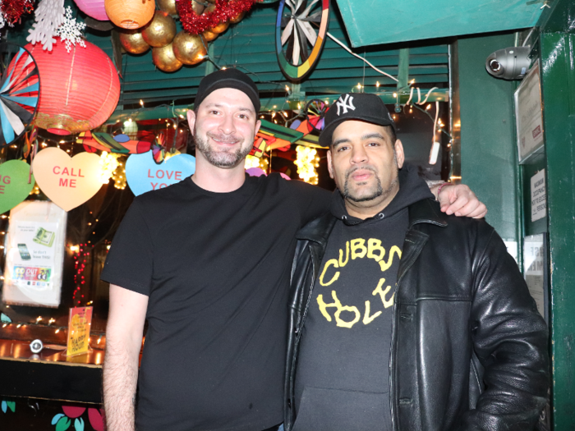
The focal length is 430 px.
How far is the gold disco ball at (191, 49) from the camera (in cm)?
321.3
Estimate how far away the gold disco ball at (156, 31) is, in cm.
316.0
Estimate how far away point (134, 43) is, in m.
3.38
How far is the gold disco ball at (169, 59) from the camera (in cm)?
338.2
